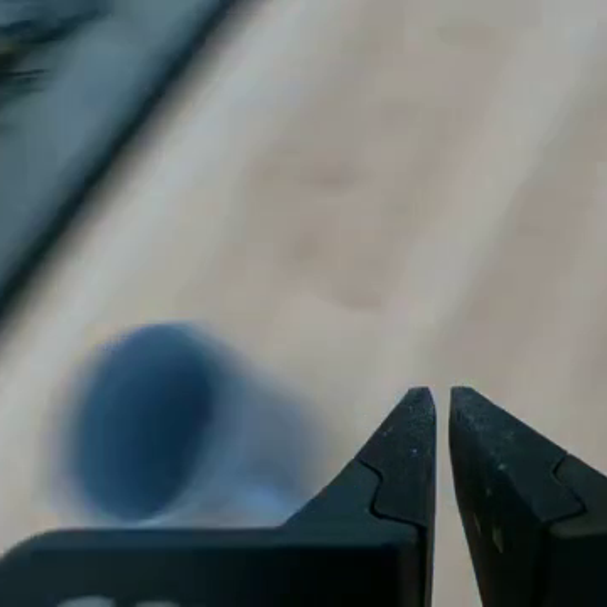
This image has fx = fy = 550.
Q1. Say the depth of the blue cup seen at column 154, row 424.
[a] 9 cm
[b] 15 cm
[c] 5 cm
[d] 25 cm
A1. [d]

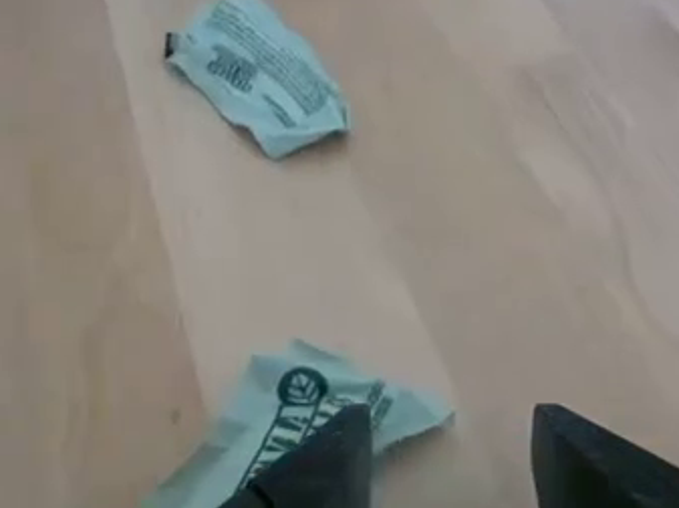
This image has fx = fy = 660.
Q2. Say the depth of the sachet seen at column 264, row 440.
[a] 11 cm
[b] 43 cm
[c] 22 cm
A2. [a]

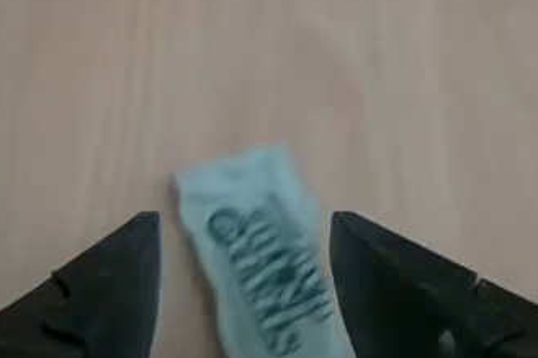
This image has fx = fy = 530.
Q3. Say the depth of the sachet seen at column 267, row 277.
[a] 12 cm
[b] 7 cm
[c] 5 cm
A3. [a]

